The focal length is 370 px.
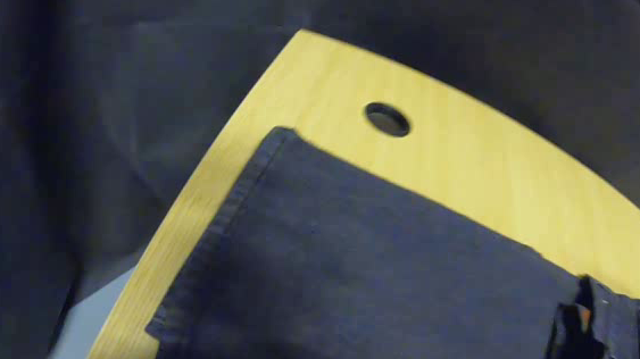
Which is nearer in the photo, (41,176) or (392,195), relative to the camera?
(392,195)

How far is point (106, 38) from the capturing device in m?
0.46

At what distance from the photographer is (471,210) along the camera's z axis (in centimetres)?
34.9

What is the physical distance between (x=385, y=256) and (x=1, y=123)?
1.582ft

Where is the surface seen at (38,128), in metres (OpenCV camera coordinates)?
(-0.406, -0.104, 0.415)

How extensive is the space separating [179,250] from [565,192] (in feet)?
1.63

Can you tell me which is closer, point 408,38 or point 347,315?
point 347,315

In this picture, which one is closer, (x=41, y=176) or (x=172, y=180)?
(x=41, y=176)

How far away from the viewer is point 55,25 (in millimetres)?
362

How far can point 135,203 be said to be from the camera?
29.55 inches

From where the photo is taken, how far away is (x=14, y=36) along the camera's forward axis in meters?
0.29

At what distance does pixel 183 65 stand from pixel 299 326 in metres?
0.53

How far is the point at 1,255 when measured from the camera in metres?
0.40

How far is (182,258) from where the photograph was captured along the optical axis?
22.8cm

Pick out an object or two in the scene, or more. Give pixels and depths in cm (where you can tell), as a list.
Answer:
- cuffs (212, 269): 22.7 cm
- wooden table (482, 180): 39.0 cm
- waist (618, 350)

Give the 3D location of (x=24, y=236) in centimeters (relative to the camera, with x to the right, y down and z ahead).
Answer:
(-49.2, 9.1, 45.6)

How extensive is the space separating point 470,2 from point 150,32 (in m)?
0.47

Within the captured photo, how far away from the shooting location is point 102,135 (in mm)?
585
